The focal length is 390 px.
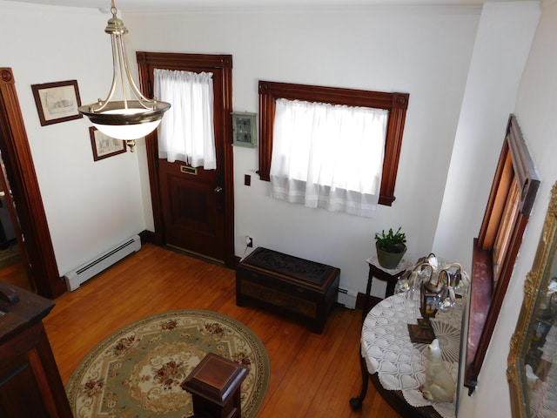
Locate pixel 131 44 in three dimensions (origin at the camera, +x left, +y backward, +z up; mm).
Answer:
(1446, -3857, 1618)

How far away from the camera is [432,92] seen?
110 inches

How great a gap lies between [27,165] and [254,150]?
1.93 m

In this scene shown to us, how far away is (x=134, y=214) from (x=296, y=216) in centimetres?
200

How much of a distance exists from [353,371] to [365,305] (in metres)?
0.59

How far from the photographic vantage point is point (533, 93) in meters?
1.76

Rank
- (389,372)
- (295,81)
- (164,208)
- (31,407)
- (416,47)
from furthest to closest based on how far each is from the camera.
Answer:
(164,208), (295,81), (416,47), (389,372), (31,407)

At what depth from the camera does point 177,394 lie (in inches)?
111

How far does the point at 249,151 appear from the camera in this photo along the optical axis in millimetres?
3688

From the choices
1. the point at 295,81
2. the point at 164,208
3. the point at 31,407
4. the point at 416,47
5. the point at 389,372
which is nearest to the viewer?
the point at 31,407

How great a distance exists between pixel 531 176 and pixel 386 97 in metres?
1.78

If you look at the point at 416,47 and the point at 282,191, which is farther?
the point at 282,191

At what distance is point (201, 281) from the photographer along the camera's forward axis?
4.06 metres

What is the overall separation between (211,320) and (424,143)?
7.68ft

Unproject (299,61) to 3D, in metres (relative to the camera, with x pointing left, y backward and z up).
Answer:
(-0.17, -3.15, 1.19)

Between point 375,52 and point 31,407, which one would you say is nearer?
point 31,407

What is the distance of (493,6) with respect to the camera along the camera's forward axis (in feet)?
7.59

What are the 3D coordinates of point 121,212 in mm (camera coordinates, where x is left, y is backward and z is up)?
(1737, -4324, -43)

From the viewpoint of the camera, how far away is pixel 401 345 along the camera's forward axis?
226cm

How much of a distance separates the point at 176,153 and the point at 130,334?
180 centimetres

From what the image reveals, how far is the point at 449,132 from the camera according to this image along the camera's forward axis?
282 cm

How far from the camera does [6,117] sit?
3.06 m
